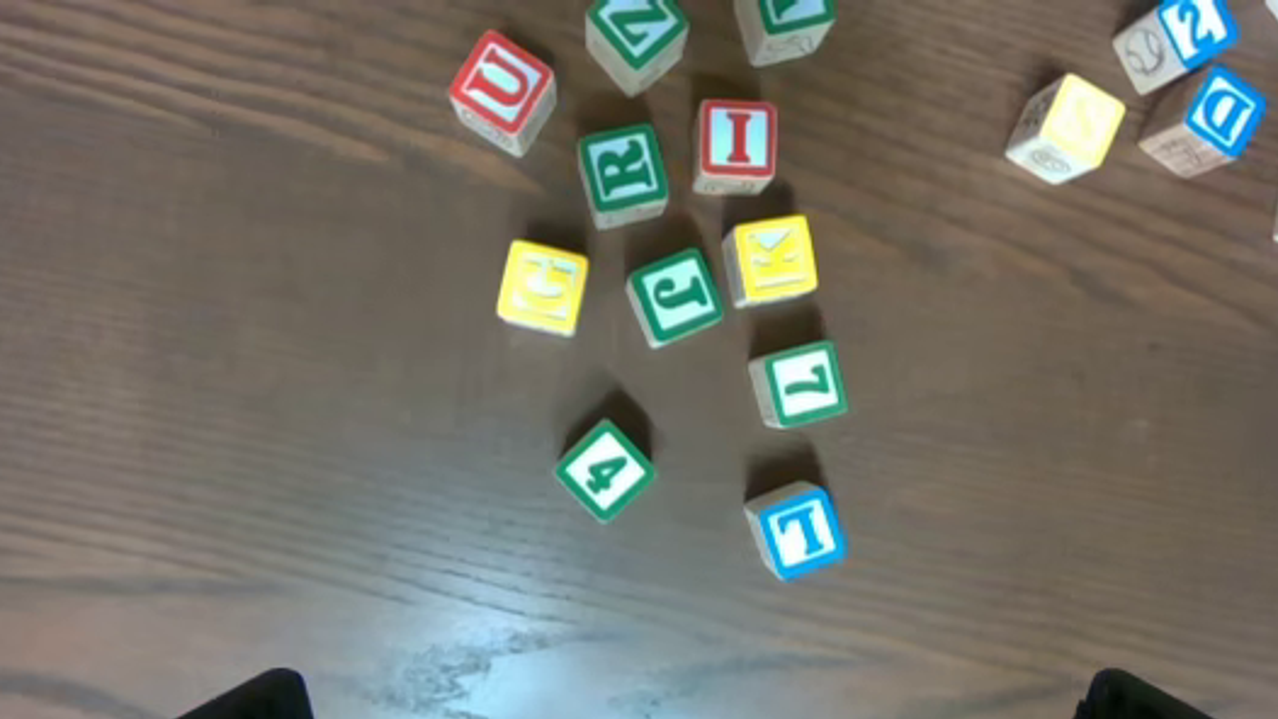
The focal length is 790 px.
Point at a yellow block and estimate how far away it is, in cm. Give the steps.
Position in the image: (540, 290)
Opposite edges: (533, 329), (551, 248)
Size in the image = sqrt((551 - 533)^2 + (329 - 248)^2) = 83 px
Actual size ≈ 3.2 cm
Distance = focal length * actual size / size in the image = 790 * 3.2 / 83 = 30.5 cm
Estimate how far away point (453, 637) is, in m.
0.337
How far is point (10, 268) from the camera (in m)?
0.308
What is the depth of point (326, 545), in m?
0.328
